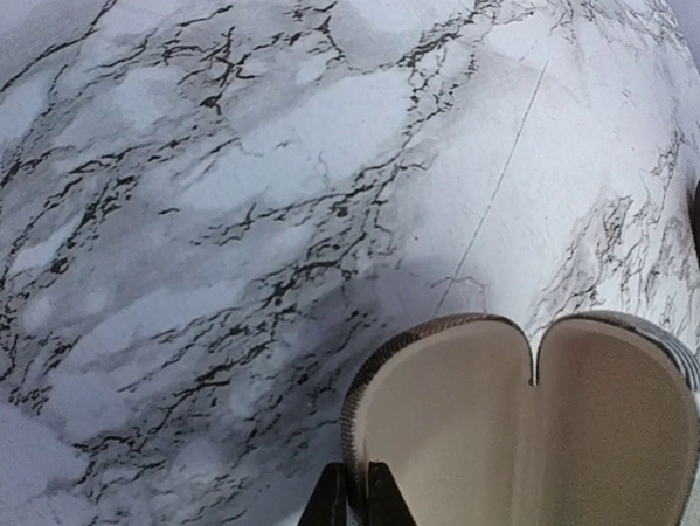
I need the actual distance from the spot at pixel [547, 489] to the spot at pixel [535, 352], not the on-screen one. approx. 51 mm
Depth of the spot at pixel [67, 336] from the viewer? approx. 75 mm
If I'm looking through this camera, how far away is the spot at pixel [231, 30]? approx. 92 mm
